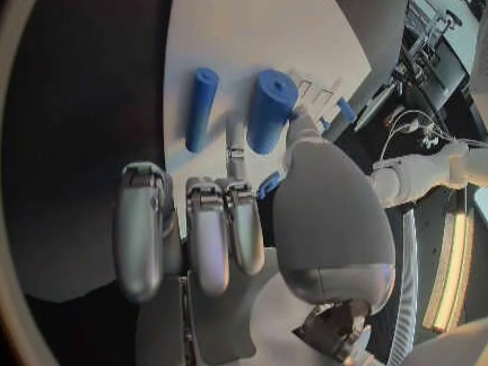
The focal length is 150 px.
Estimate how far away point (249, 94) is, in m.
0.122
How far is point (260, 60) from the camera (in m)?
0.102
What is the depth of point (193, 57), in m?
0.072
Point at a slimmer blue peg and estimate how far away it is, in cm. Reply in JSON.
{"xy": [201, 107], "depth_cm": 8.0}
